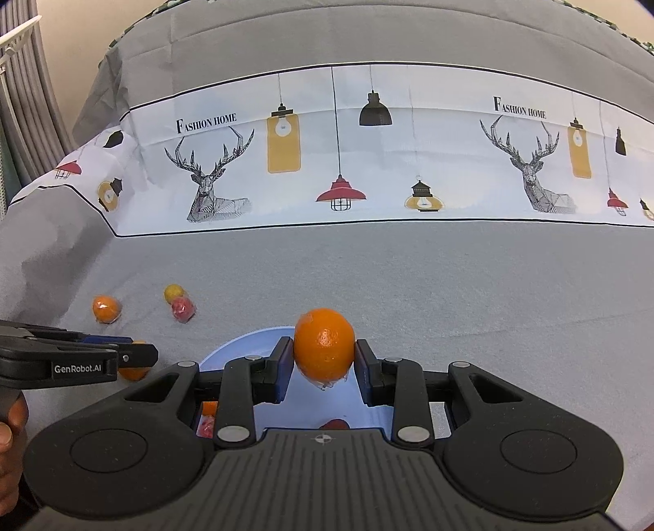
> What's the range from the camera to the bowl at (241, 343)?
294 mm
> Is pixel (238, 384) or pixel (503, 305) the nearer one?
pixel (238, 384)
> Of pixel (133, 222) and pixel (429, 377), which sits deeper in the scene?
pixel (133, 222)
> What's the distance from my viewpoint to pixel (246, 54)?
451 mm
> please estimate depth for pixel (566, 153)
445 mm
> How far back from the lens is pixel (190, 98)?
489 mm
